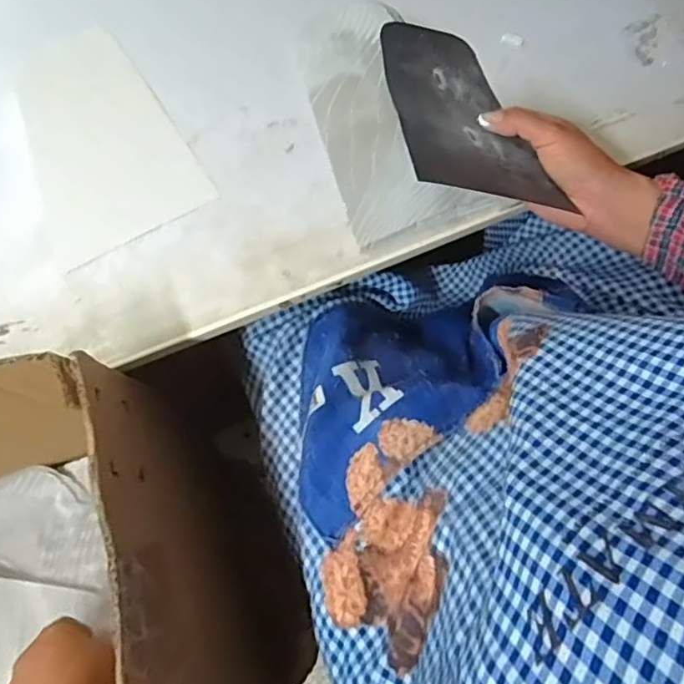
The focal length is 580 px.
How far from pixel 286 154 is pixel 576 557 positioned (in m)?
0.406

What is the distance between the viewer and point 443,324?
609 mm

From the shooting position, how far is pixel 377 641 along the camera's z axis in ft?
1.351

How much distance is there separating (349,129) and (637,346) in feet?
1.025

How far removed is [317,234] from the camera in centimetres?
49.7

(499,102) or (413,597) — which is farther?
(499,102)

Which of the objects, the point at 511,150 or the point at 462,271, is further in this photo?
the point at 462,271

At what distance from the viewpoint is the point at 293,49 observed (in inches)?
20.63

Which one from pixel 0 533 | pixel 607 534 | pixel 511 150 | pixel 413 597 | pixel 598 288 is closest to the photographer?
pixel 607 534

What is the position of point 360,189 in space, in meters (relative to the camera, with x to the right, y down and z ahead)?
(0.017, -0.135, 0.492)

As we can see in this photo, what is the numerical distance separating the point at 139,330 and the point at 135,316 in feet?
0.041

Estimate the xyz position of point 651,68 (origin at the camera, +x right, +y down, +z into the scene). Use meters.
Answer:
(0.304, -0.269, 0.503)

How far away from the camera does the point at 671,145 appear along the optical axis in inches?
18.45

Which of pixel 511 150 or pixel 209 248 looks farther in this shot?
pixel 209 248

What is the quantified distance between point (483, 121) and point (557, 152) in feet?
0.219

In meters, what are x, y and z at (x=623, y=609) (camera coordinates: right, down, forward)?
(0.093, 0.085, 0.201)

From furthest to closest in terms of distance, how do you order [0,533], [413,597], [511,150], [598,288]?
[0,533] → [598,288] → [511,150] → [413,597]

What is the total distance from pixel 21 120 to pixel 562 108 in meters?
0.507

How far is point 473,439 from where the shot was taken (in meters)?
0.429

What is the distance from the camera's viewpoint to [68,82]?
56.1 cm

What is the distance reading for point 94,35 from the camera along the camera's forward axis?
56.9 centimetres

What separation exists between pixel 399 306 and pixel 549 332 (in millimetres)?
239

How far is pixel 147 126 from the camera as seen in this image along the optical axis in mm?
535
